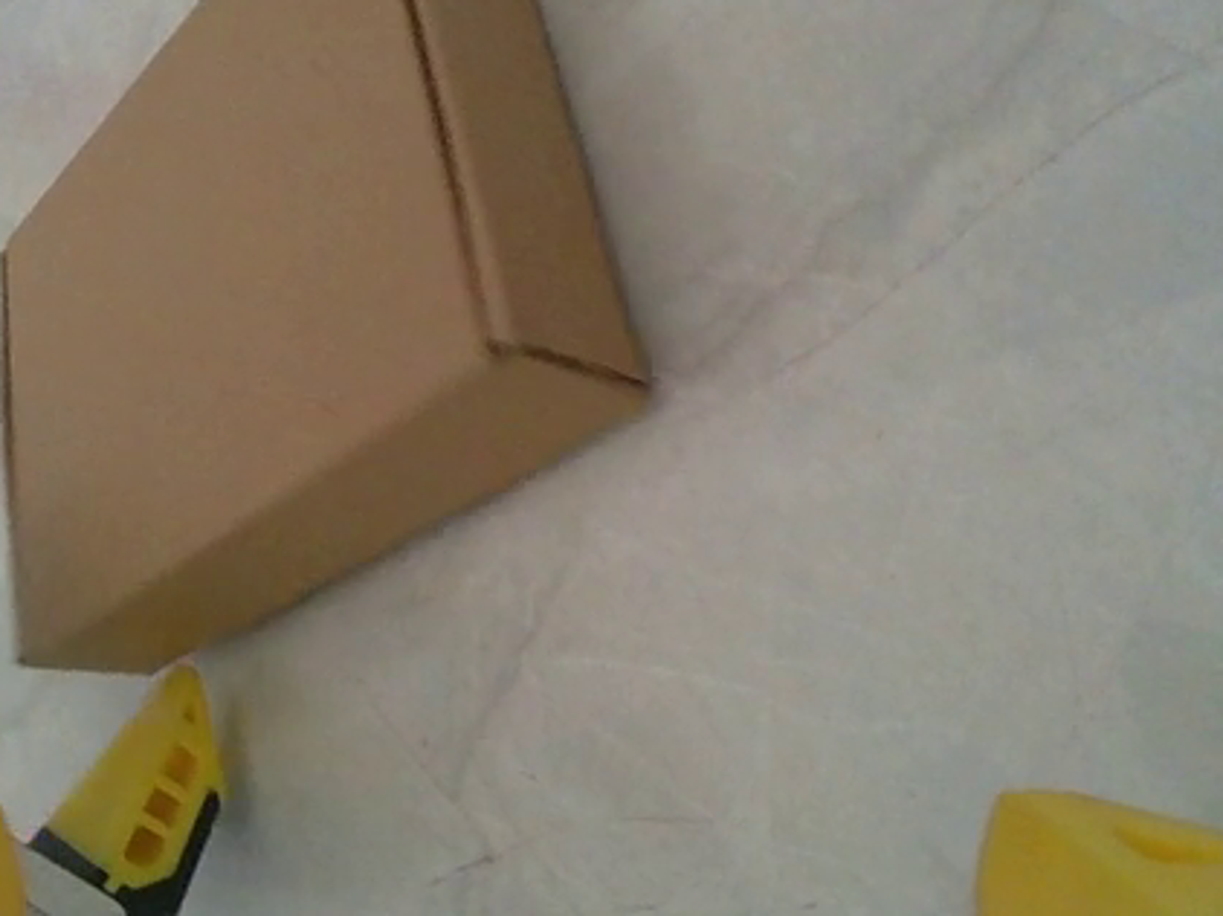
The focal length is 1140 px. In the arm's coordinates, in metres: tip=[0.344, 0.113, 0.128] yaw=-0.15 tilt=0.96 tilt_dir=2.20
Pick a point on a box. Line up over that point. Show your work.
Box: pixel (311, 308)
Where the gripper would land: (1034, 739)
Error right in the picture ≈ -0.119 m
Error up in the picture ≈ 0.083 m
Picture right, in the arm's axes = (cos(yaw), sin(yaw)) = (cos(-0.15), sin(-0.15)) = (0.989, -0.149)
Picture up, in the arm's axes = (-sin(yaw), cos(yaw)) = (0.149, 0.989)
Move = error right * picture right + error up * picture up = -0.119 * (0.989, -0.149) + 0.083 * (0.149, 0.989) = (-0.105, 0.100) m
Goal = tip + move = (0.344, 0.113) + (-0.105, 0.100) = (0.239, 0.213) m
Distance to move = sqrt((-0.105)^2 + 0.100^2) = 0.145 m
Lined up before the move (within 0.02 m)? 0.145 >= 0.02, so no
